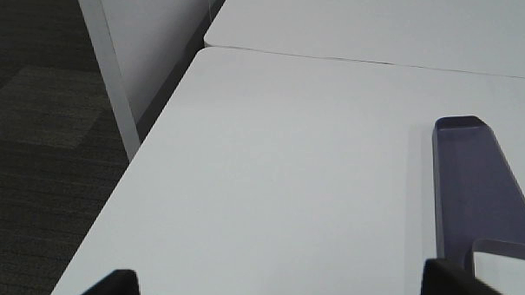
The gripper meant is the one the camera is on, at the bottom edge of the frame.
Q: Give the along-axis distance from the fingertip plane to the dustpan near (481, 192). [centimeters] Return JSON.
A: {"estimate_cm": 33.8}
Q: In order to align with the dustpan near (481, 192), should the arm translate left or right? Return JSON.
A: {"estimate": "right"}
